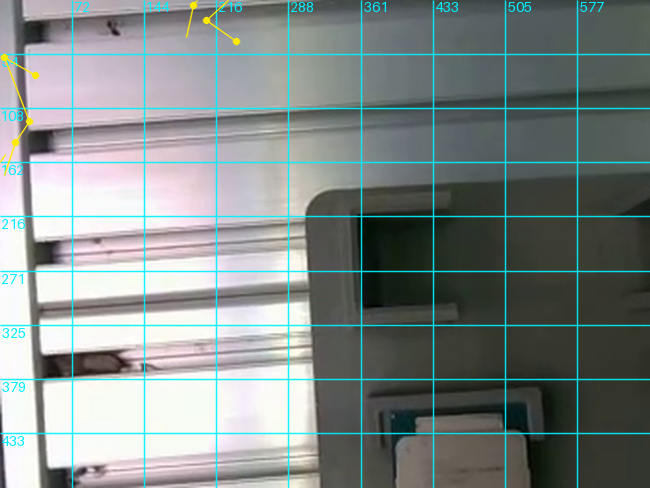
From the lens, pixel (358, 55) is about 0.268 m away.
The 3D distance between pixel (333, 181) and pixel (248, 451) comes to 0.099 m.
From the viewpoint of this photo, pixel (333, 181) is 0.264 m away.
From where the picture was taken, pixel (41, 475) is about 0.266 m away.
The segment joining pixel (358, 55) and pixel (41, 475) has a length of 0.185 m.
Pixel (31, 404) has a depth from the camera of 0.268 m.
